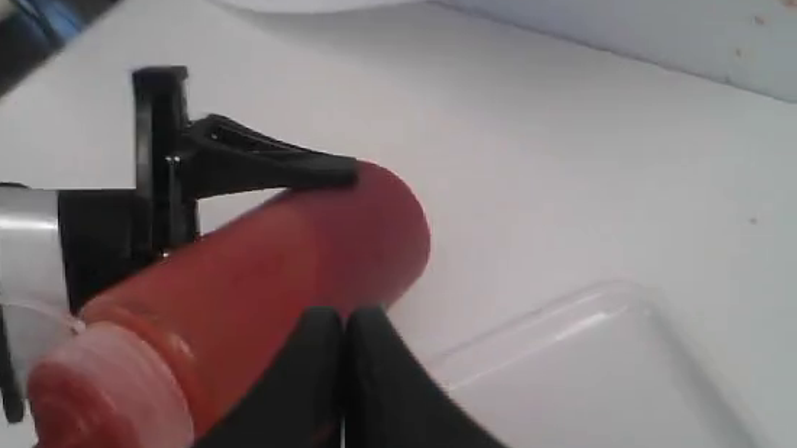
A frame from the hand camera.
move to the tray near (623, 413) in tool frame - right: 143 millimetres / down: 150 millimetres / forward: 190 millimetres
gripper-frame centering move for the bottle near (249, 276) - left: 28 millimetres / down: 34 millimetres
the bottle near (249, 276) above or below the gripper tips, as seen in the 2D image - above
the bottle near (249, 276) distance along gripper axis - 111 millimetres
